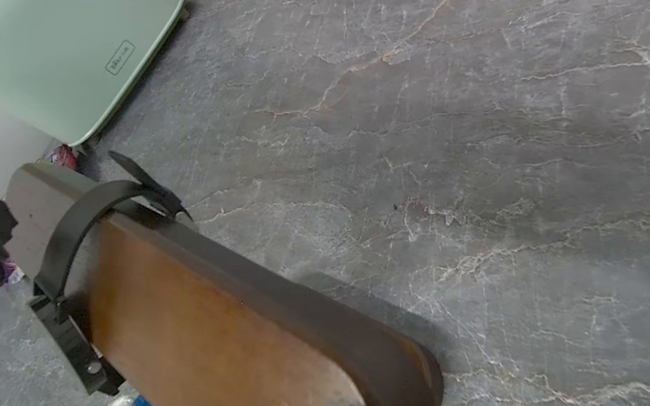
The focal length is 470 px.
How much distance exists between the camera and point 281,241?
35.4cm

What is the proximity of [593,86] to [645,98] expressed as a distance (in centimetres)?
2.9

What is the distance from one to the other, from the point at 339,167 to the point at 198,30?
0.32 metres

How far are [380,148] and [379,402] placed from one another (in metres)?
0.25

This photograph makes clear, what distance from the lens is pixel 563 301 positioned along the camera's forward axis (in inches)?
8.76

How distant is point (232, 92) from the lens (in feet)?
1.56

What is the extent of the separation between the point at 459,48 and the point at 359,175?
0.365ft

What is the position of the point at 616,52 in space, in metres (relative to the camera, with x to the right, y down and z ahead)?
(0.170, -0.082, 0.254)

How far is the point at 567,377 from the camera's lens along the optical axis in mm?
210

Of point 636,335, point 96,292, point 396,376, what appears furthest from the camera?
point 636,335

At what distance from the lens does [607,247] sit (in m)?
0.22

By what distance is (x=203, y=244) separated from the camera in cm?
15.0

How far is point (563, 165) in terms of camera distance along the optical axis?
0.812ft

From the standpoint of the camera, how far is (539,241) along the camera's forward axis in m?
0.24

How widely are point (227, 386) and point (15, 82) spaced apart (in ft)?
1.70

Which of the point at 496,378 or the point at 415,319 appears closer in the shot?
the point at 496,378

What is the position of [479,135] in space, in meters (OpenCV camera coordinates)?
(0.098, -0.040, 0.287)

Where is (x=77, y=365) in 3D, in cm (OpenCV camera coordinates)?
(-8.7, 5.4, 18.5)

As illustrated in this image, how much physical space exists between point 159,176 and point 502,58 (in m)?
0.34

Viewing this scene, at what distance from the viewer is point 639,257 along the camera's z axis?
0.688 feet

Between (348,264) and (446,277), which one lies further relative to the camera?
(348,264)

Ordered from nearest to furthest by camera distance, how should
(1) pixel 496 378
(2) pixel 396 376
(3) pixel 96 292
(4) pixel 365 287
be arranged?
(2) pixel 396 376 → (3) pixel 96 292 → (1) pixel 496 378 → (4) pixel 365 287

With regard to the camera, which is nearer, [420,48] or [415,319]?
[415,319]
